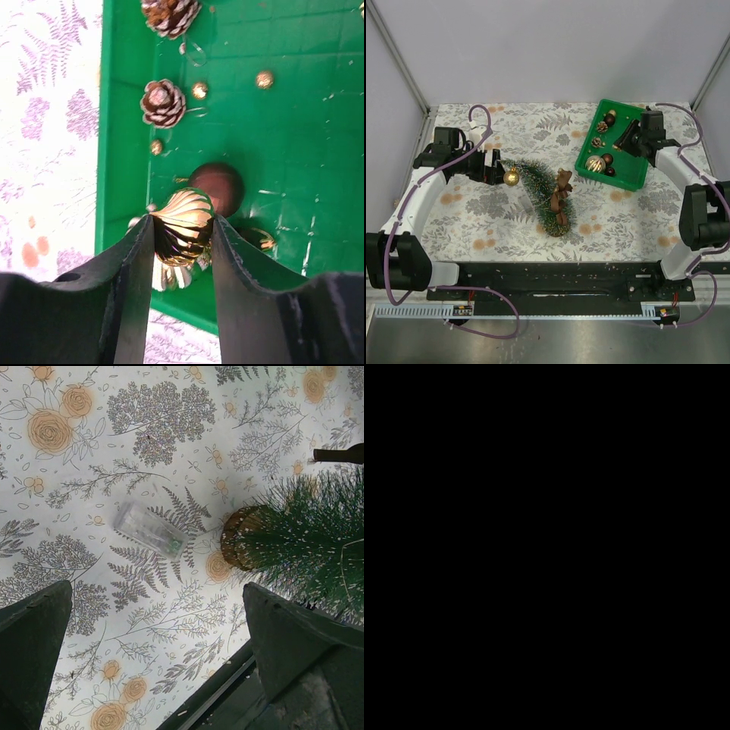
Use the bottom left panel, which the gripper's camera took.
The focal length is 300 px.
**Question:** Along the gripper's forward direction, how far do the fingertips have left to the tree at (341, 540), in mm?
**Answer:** 45

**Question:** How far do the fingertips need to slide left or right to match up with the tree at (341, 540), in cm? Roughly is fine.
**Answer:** 12 right

